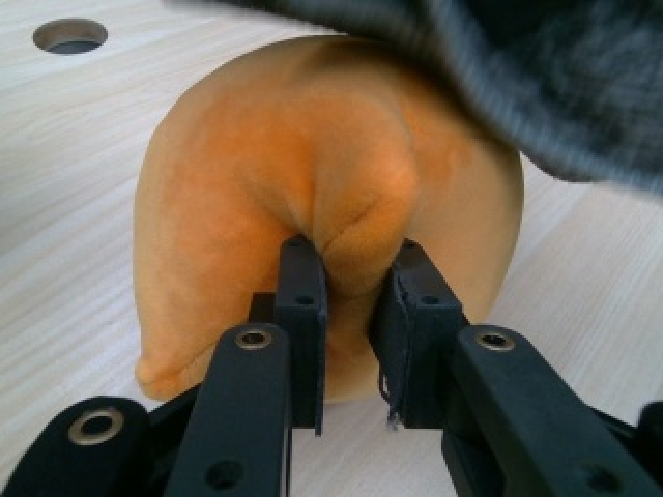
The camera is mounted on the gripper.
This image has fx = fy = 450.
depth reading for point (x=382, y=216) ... 8 cm.
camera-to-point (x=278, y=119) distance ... 9 cm.
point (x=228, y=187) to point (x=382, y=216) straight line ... 3 cm.
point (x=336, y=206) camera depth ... 8 cm.
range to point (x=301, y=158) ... 9 cm.
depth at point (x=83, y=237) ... 21 cm.
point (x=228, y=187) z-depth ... 9 cm.
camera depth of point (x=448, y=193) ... 10 cm.
